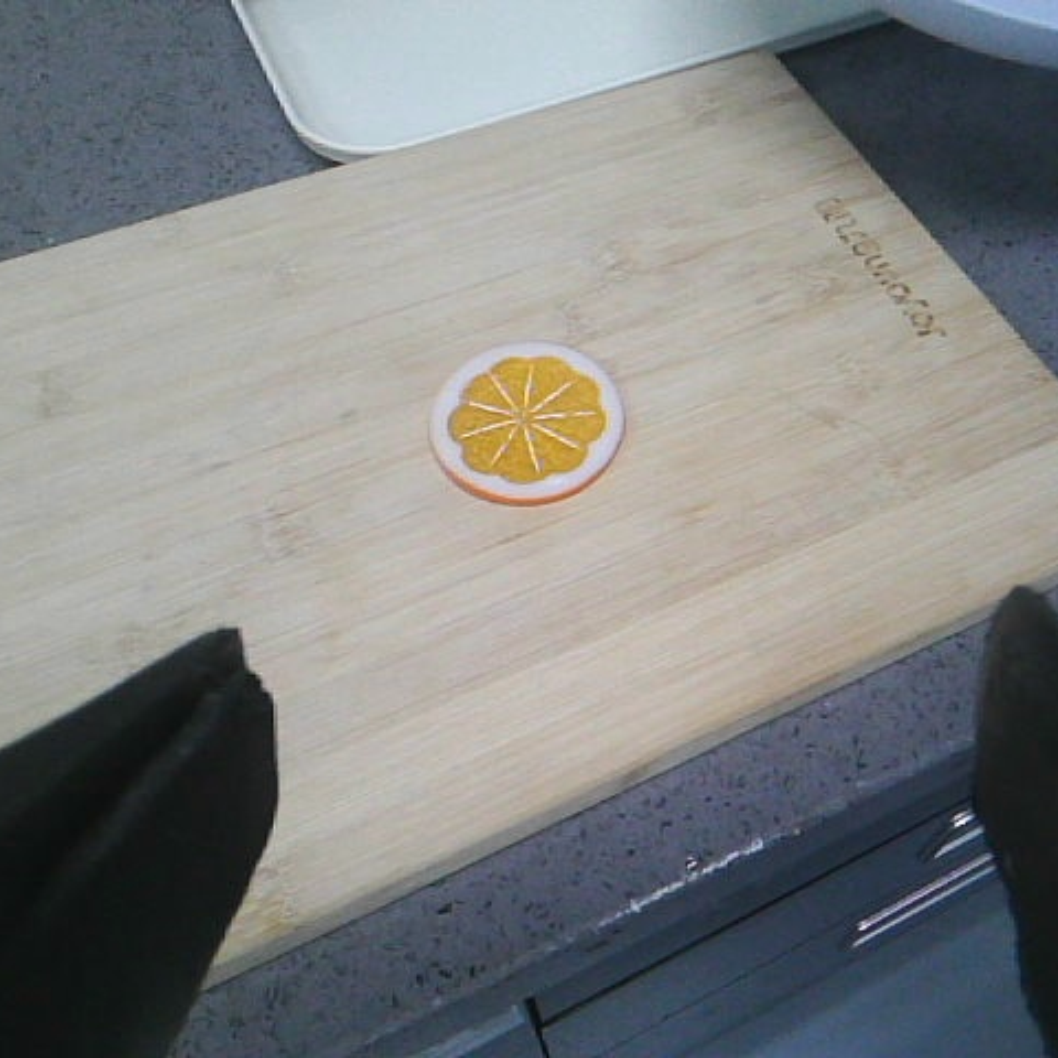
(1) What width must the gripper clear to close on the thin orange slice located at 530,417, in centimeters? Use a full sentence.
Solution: The physical width of the thin orange slice located at 530,417 comes out to 5.6cm.
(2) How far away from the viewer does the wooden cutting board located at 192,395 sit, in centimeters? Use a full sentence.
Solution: The z-distance from the camera to the wooden cutting board located at 192,395 is 32.3cm.
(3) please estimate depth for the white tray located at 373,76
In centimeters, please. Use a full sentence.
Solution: Relative to the camera, the white tray located at 373,76 sits at a depth of 43.0cm.
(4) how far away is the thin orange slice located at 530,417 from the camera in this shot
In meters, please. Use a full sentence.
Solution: The thin orange slice located at 530,417 has a depth from the camera of 0.318m.
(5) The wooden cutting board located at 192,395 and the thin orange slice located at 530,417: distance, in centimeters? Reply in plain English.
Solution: Straight-line distance, the wooden cutting board located at 192,395 to the thin orange slice located at 530,417: 10.1cm.
